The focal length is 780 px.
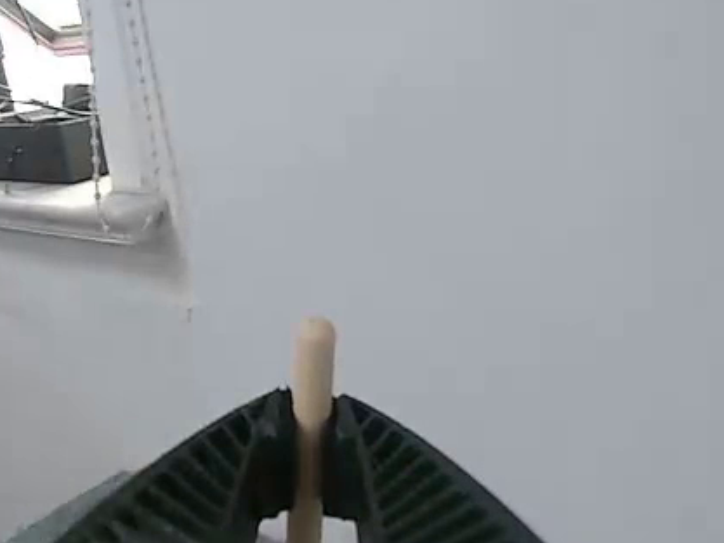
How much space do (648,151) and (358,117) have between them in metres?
0.168

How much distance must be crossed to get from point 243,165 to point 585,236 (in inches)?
9.35

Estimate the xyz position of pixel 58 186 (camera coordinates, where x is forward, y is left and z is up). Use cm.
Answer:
(68.4, 26.5, 7.4)

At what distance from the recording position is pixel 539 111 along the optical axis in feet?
1.300

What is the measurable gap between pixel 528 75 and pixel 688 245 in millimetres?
114

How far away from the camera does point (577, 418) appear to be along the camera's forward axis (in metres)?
0.439

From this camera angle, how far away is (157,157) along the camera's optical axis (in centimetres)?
57.4

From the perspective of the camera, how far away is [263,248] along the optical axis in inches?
21.31

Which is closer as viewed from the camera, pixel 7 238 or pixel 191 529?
pixel 191 529

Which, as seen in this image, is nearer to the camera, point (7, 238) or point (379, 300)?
point (379, 300)

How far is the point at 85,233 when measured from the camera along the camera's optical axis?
619 millimetres

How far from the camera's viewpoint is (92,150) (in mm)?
653

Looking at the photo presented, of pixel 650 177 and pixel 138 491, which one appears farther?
pixel 650 177

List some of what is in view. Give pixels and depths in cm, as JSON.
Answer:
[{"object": "white wall", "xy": [572, 150], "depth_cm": 39.2}]

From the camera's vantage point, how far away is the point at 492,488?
490 mm

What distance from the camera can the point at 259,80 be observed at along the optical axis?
1.625ft

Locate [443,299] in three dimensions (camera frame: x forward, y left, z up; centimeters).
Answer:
(46.5, -4.9, -1.7)

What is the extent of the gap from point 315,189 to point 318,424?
0.378m
